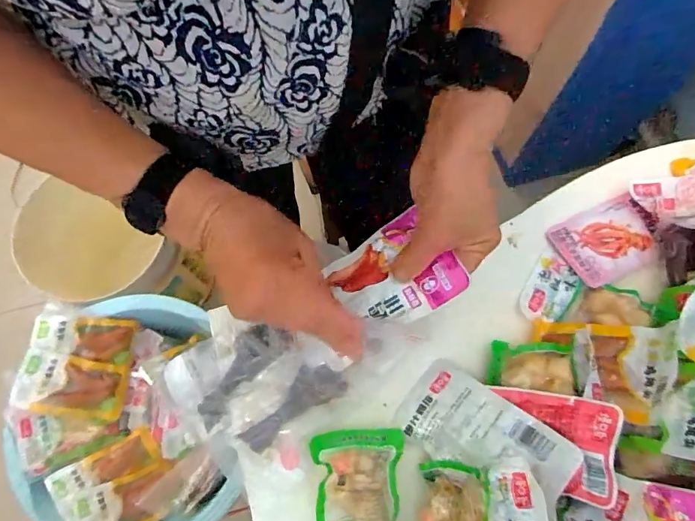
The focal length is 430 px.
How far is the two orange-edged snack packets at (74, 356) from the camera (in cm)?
65.6
